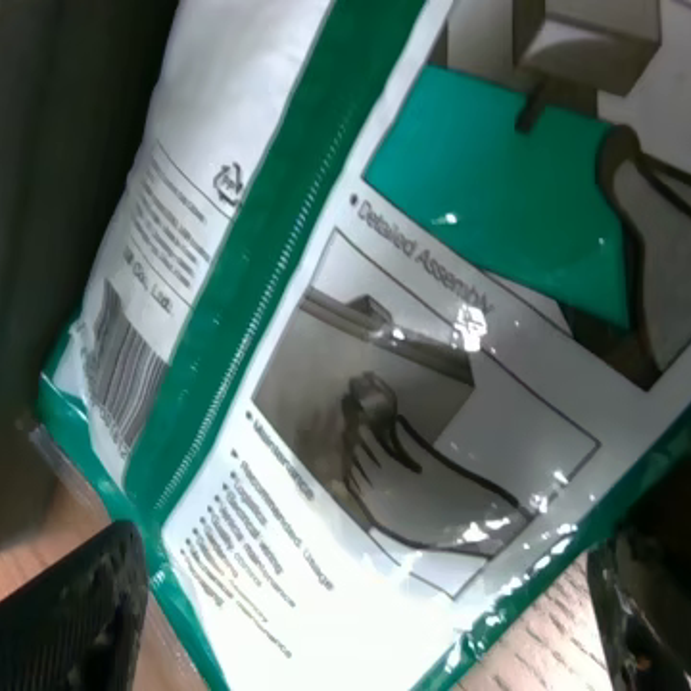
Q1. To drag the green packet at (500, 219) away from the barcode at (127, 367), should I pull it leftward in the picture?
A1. no

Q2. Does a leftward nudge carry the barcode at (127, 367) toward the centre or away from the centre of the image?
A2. away from the centre

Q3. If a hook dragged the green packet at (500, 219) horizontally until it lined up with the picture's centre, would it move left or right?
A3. left

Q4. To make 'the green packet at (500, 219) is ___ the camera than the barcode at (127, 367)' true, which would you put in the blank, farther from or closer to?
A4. closer to

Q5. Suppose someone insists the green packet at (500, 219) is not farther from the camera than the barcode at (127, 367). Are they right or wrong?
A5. right

